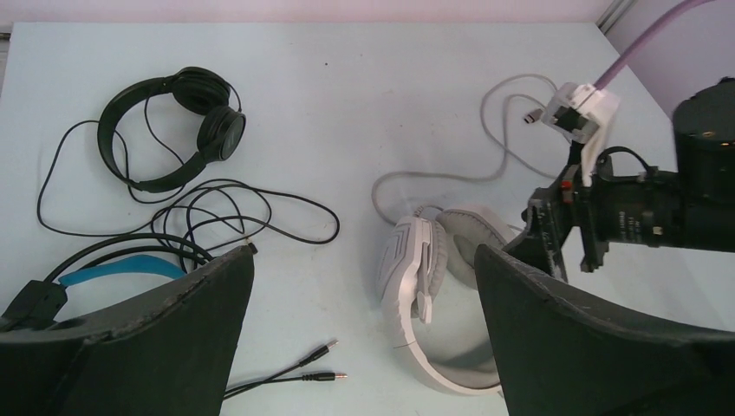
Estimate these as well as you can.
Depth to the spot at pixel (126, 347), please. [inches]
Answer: Somewhere near 2.7 in.
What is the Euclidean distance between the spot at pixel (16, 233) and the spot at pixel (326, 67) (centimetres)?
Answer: Close to 45.7 cm.
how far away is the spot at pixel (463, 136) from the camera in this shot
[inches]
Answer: The spot at pixel (463, 136) sits about 23.7 in away.
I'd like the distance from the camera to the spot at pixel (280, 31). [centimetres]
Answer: I'd estimate 62.8 cm.
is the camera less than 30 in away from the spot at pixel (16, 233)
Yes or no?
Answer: yes
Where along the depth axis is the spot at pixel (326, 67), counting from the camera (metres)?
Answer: The depth is 0.611 m.
